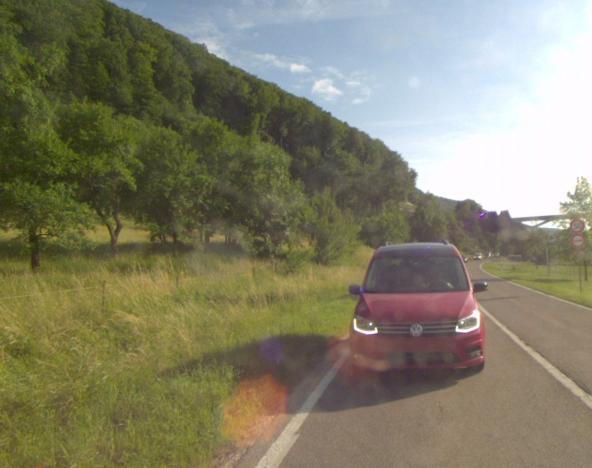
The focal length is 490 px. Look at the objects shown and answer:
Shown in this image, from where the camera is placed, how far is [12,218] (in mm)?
20033

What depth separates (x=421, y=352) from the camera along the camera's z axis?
5.48 meters

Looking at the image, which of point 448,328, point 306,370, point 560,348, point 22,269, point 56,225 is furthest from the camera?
point 22,269

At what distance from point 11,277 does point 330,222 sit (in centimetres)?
2182

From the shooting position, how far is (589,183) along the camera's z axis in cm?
3338

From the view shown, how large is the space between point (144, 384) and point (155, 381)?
0.23 metres

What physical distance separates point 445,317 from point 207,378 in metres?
3.00

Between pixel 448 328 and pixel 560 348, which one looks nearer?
pixel 448 328

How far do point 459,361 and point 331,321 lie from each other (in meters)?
5.78

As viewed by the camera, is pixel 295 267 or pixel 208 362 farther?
pixel 295 267

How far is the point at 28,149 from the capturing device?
20.1m

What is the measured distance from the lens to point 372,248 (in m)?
53.1

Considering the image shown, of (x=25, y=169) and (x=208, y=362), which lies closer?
(x=208, y=362)

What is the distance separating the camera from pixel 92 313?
1184 cm

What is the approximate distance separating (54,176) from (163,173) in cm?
689

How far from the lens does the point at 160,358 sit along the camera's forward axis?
8.66 metres

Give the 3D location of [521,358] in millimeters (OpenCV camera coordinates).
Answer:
(3629, 1998, 7232)

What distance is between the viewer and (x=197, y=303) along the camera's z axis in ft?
51.5

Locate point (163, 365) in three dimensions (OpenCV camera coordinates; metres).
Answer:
(-1.71, 1.83, 7.30)

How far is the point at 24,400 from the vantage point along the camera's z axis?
18.8 feet

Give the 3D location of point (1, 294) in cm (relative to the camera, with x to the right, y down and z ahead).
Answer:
(-790, 174, 1598)

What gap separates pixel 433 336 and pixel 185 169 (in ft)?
72.0

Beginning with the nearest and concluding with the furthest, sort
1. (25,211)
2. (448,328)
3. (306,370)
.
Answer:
1. (448,328)
2. (306,370)
3. (25,211)
